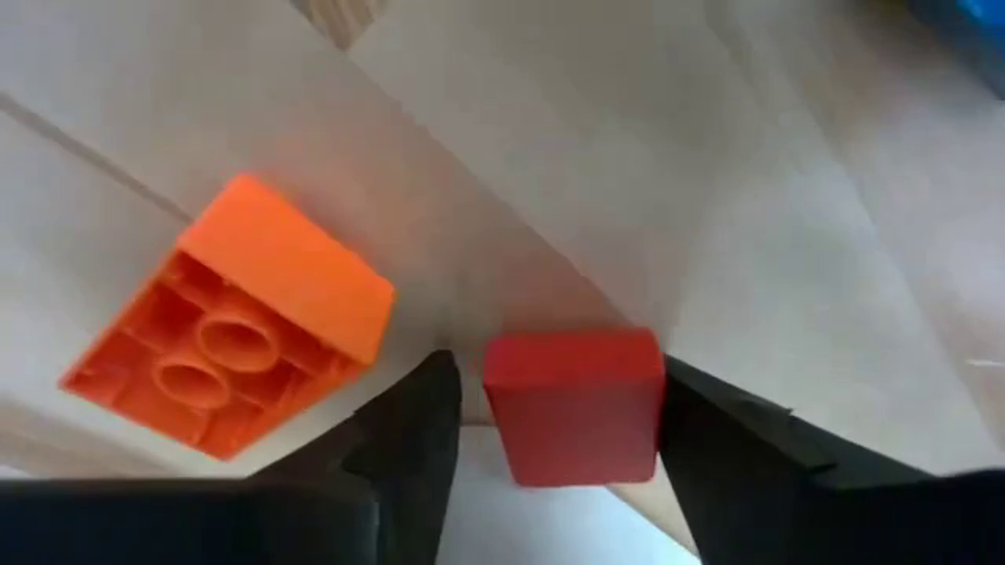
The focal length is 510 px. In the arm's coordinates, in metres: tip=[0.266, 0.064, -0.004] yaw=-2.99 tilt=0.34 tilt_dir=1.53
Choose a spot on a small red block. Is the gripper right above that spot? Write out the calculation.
Small red block: pixel (573, 404)
Spot straight below the gripper: (561, 374)
Gap right in the picture: about 0.002 m
Gap up in the picture: about 0.002 m
Picture right, in the arm's axes = (cos(yaw), sin(yaw)) = (cos(-2.99), sin(-2.99)) = (-0.989, -0.151)
Picture up, in the arm's axes = (-sin(yaw), cos(yaw)) = (0.151, -0.989)
Move = gap right * picture right + gap up * picture up = 0.002 * (-0.989, -0.151) + 0.002 * (0.151, -0.989) = (-0.002, -0.002) m
Target = tip + move = (0.266, 0.064) + (-0.002, -0.002) = (0.264, 0.062) m
Distance to move = sqrt((-0.002)^2 + (-0.002)^2) = 0.003 m
Lined up (within 0.02 m)? 0.003 < 0.02, so yes
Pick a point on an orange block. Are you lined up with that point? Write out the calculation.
Orange block: pixel (228, 320)
Spot straight below the gripper: (561, 374)
Gap right in the picture: about -0.054 m
Gap up in the picture: about 0.030 m
Picture right, in the arm's axes = (cos(yaw), sin(yaw)) = (cos(-2.99), sin(-2.99)) = (-0.989, -0.151)
Picture up, in the arm's axes = (-sin(yaw), cos(yaw)) = (0.151, -0.989)
Move = gap right * picture right + gap up * picture up = -0.054 * (-0.989, -0.151) + 0.030 * (0.151, -0.989) = (0.058, -0.022) m
Target = tip + move = (0.266, 0.064) + (0.058, -0.022) = (0.324, 0.042) m
Distance to move = sqrt(0.058^2 + (-0.022)^2) = 0.062 m
Lined up (within 0.02 m)? 0.062 >= 0.02, so no
